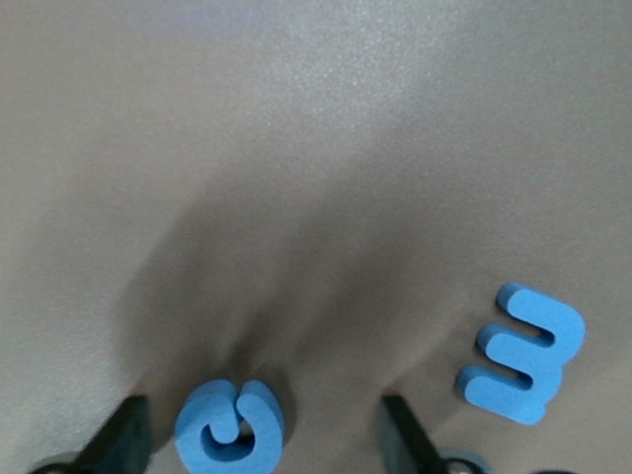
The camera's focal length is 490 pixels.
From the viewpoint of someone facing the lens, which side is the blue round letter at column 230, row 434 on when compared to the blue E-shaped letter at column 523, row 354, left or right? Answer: right
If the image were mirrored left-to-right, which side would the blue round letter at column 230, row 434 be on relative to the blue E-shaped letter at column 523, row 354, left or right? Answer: right
